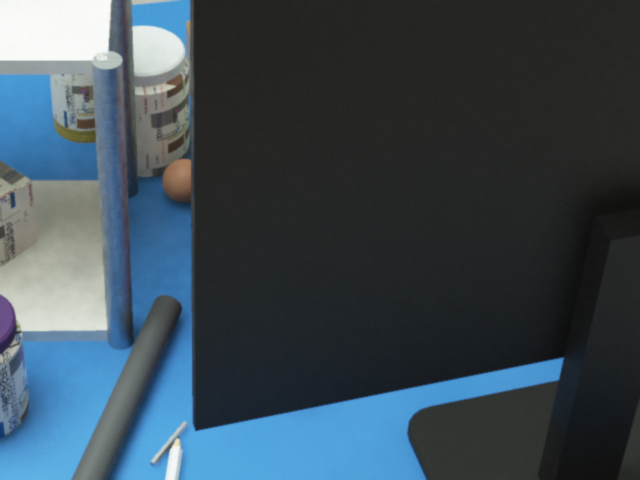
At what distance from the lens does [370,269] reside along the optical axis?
1036mm

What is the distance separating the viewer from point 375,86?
0.93 meters

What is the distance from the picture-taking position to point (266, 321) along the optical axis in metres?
1.04

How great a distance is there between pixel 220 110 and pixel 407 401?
1.532ft

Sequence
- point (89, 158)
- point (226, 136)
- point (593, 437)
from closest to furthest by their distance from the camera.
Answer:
point (226, 136), point (593, 437), point (89, 158)

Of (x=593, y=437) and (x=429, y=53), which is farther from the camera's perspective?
(x=593, y=437)

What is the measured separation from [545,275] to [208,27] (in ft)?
1.11

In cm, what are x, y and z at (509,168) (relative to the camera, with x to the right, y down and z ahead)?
(11.9, -4.5, 101.2)

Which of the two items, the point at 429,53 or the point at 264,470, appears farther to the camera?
the point at 264,470

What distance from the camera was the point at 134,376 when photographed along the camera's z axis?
128.1 centimetres

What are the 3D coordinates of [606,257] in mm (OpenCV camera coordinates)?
(189, 12, 1058)

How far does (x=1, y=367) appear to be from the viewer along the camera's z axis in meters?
1.21

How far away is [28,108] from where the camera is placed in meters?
1.57

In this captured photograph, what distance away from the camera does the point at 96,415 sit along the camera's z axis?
4.208 ft

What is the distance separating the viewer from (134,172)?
1.46 meters

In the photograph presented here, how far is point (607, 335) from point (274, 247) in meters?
0.26

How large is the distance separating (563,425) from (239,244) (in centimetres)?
32.7

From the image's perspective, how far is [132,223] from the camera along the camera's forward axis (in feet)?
4.76

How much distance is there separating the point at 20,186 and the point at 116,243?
144 millimetres

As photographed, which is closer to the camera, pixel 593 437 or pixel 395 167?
pixel 395 167

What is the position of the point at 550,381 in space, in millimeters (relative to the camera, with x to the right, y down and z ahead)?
(192, 118, 1335)

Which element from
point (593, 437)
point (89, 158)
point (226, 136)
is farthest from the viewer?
point (89, 158)

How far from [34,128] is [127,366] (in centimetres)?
35.0
